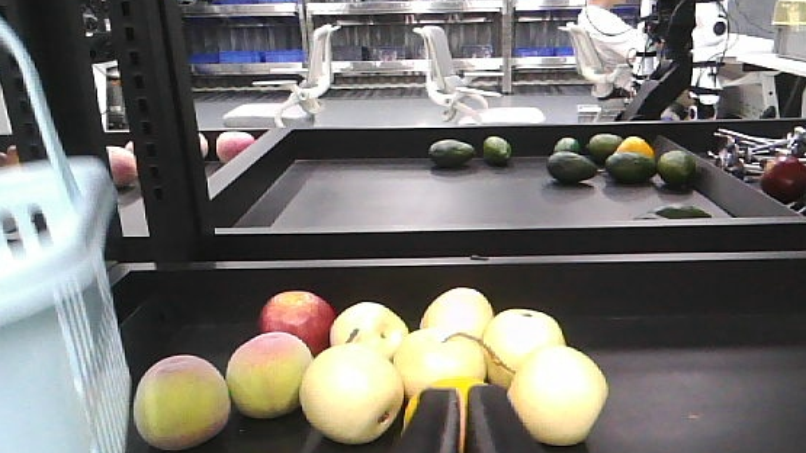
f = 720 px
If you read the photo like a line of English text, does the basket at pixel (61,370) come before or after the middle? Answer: before
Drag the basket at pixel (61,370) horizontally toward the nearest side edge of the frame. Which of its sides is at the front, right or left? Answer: left
